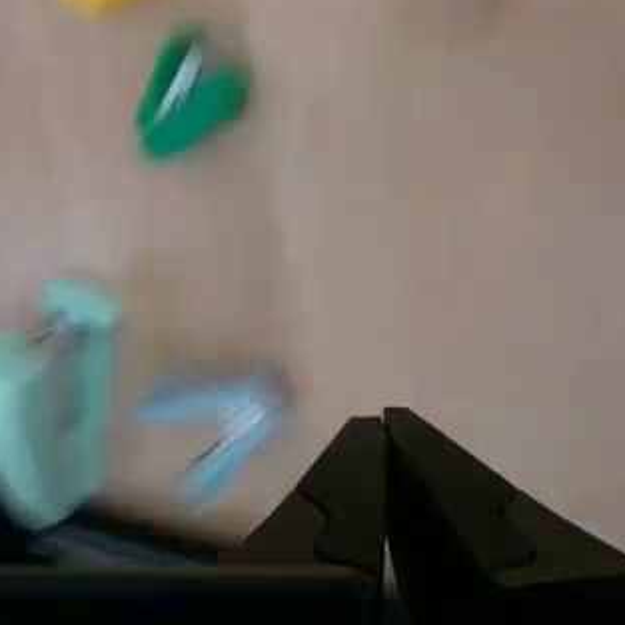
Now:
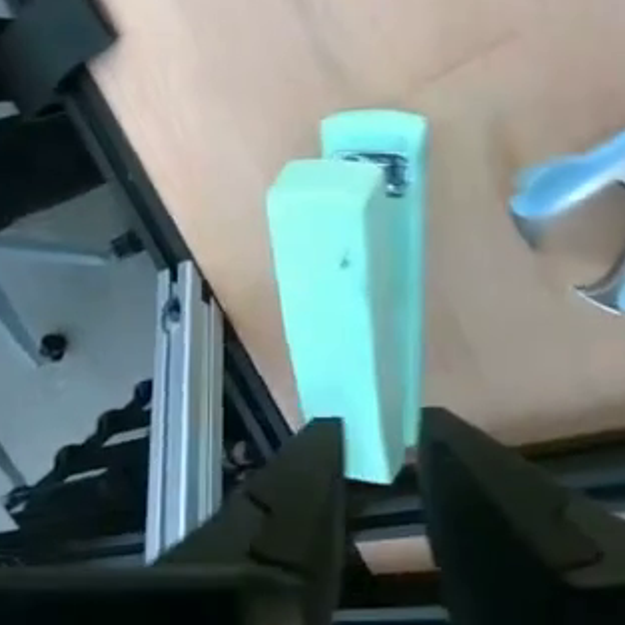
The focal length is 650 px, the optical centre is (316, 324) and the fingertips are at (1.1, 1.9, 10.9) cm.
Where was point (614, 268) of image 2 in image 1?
[191, 465]
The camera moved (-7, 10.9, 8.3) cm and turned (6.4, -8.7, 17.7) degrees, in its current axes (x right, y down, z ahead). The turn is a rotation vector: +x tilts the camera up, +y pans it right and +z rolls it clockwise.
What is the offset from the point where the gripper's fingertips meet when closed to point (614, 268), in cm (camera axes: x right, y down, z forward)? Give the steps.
Match in image 1: (191, 465)
Lens distortion: small
With the camera's turn undone = (191, 465) rotated by (-6.4, 8.7, -17.7) degrees = (348, 557)
Disparity in y = 557 - 268 = 289 px
Pixels from centre = 557 - 324 = 233 px
Depth = (focal length × move down - pixels from centre × move ahead) / disparity = (650 × 10.9 - 233 × 8.3) / 289 = (7085 - 1933.9) / 289 = 5151.1 / 289 = 17.8 cm
Right of the camera = (x - centre x) × depth / focal length = (614 - 316) × 17.8 / 650 = 8.2 cm
Down from the camera = (y - centre y) × depth / focal length = (268 - 324) × 17.8 / 650 = -1.5 cm
Offset = (right, down, depth) - fingertips = (8.2, -1.5, 17.8) - (1.1, 1.9, 10.9) = (7.1, -3.4, 6.9) cm
Would the fingertips close on that exact spot? no
